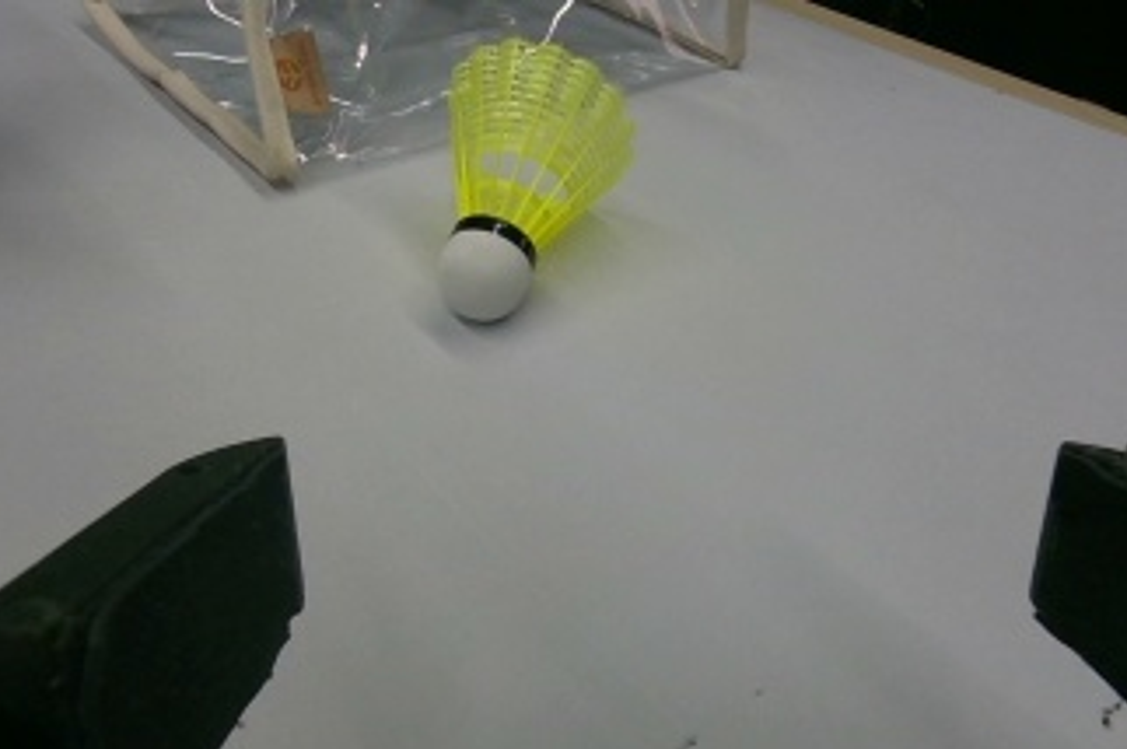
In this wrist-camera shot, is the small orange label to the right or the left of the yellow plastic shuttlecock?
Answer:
left
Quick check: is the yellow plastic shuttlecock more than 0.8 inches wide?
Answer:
yes
